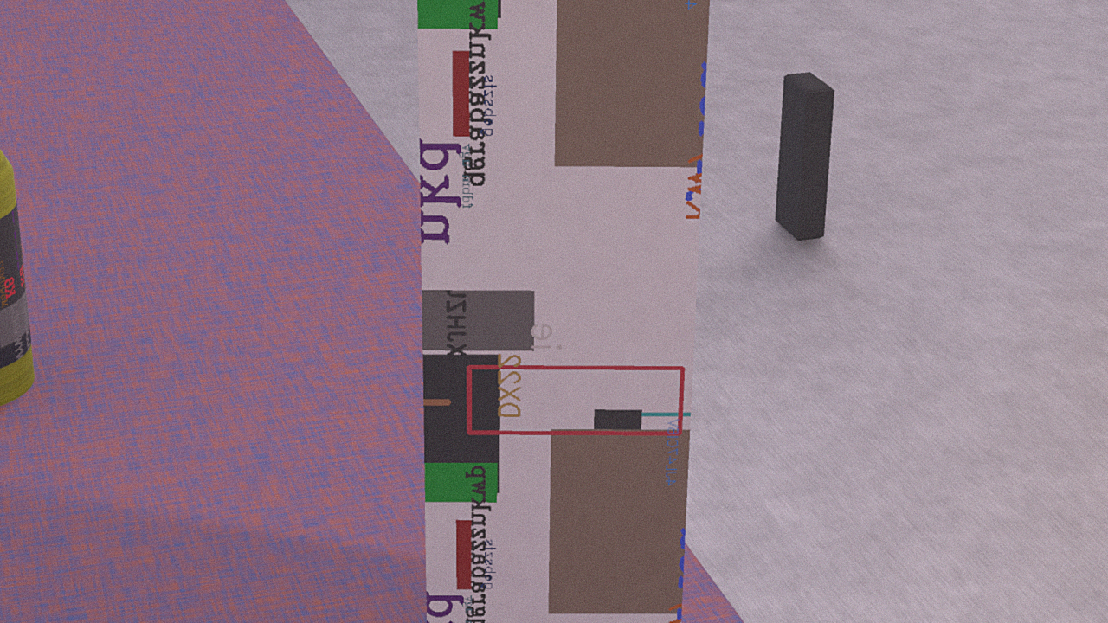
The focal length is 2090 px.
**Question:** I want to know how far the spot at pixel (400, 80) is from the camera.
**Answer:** Approximately 132.8 inches

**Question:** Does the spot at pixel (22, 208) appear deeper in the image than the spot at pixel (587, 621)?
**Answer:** Yep

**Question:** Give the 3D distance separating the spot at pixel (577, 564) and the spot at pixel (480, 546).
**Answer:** Approximately 0.8 inches

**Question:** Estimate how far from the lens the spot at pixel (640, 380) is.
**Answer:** Approximately 16.8 inches

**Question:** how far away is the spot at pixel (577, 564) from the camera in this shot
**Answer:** Approximately 17.5 inches

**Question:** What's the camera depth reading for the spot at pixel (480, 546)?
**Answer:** Approximately 17.4 inches

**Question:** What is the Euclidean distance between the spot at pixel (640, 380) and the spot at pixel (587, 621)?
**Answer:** Approximately 2.3 inches

